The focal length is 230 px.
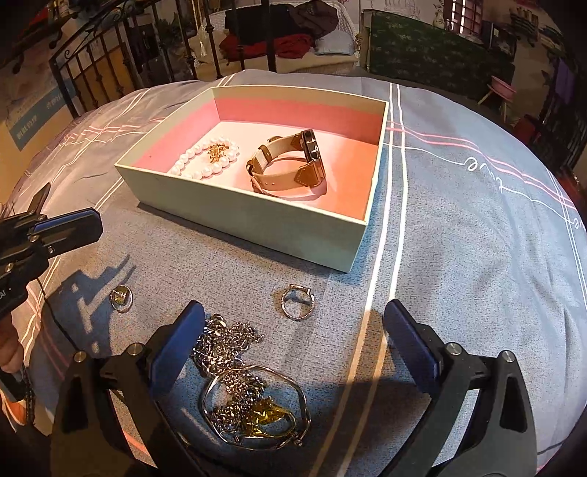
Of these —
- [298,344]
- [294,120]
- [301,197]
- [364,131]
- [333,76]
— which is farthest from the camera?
[333,76]

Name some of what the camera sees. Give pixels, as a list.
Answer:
- thin bangle [257, 367]

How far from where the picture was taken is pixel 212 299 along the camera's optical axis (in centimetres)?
12.6

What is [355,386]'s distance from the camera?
0.093 metres

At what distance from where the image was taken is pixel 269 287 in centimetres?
13.0

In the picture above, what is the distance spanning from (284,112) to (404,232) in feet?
0.559

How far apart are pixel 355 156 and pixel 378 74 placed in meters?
2.343

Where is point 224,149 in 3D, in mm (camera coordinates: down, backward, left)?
(-86, -204, 67)

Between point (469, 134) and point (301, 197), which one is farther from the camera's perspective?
point (469, 134)

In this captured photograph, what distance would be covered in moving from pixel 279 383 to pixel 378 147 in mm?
144

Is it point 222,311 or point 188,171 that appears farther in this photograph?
point 188,171

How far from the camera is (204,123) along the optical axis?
0.228 meters

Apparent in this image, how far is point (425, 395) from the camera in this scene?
82 mm

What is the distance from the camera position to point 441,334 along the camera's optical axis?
100mm

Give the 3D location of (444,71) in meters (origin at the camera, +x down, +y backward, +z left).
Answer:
(-1.728, -1.461, -1.583)

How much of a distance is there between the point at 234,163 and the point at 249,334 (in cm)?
15.2

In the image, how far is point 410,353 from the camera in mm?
76

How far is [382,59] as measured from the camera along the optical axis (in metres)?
1.586
